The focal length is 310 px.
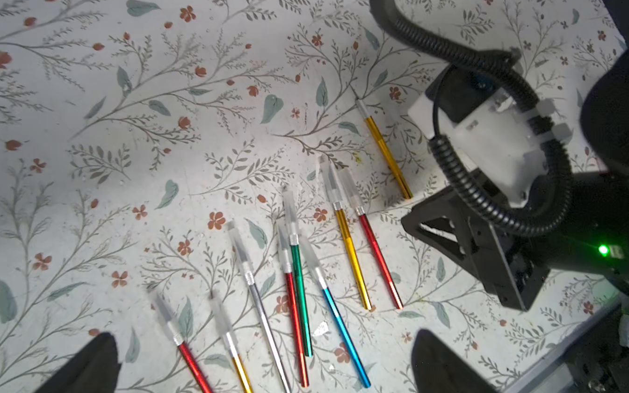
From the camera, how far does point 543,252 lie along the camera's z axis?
223mm

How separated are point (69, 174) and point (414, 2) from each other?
0.427m

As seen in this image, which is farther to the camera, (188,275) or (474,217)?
(188,275)

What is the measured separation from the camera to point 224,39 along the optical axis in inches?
11.99

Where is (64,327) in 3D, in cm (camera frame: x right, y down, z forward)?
(-20.1, 9.9, 23.0)

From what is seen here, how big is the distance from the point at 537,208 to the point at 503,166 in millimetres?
29

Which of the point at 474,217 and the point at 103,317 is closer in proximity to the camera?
the point at 474,217

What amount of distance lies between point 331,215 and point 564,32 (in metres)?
0.437

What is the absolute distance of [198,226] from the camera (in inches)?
10.92

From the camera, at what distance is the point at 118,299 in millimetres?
247

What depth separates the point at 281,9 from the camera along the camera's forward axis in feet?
1.093

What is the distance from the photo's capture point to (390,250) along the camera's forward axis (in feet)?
1.152

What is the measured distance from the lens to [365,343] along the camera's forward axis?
0.329m

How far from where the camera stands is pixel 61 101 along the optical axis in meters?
0.241

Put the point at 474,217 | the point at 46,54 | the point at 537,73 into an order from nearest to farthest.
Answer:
the point at 474,217 → the point at 46,54 → the point at 537,73

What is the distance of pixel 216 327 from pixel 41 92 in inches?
9.85

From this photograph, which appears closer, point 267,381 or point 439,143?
point 439,143

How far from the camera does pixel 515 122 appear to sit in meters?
0.218

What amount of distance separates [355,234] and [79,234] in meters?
0.257

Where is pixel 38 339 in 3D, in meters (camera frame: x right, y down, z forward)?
(-0.217, 0.106, 0.222)

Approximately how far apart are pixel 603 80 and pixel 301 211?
22.2 cm

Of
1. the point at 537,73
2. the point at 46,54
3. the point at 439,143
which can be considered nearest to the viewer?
the point at 439,143

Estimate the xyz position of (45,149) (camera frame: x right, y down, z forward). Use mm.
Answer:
(-232, -37, 234)
